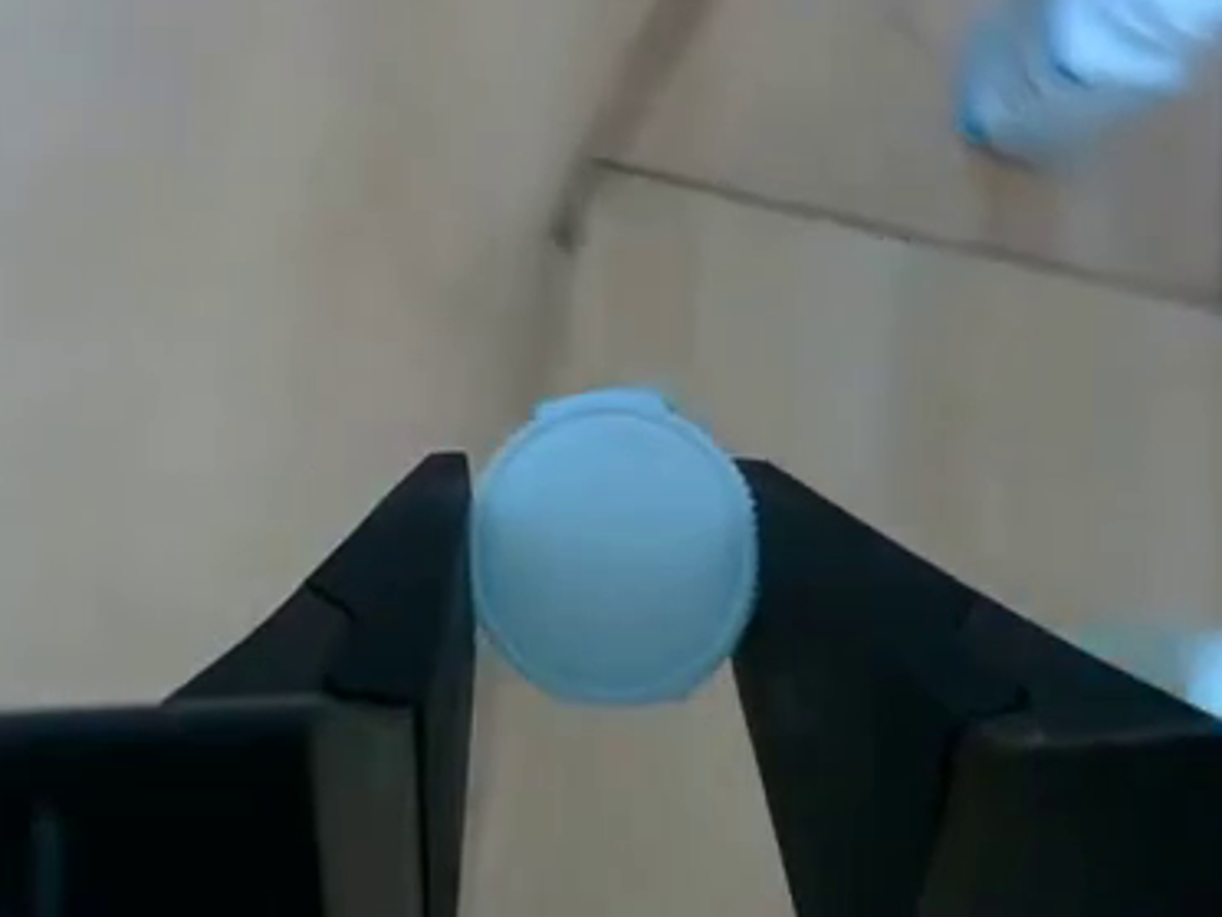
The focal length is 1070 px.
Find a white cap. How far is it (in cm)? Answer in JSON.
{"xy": [615, 524], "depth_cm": 9.5}
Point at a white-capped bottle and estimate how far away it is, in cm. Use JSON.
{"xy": [1088, 44], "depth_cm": 29.2}
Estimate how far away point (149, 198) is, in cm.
31.6
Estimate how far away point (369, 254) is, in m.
0.321
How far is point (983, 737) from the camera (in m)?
0.059
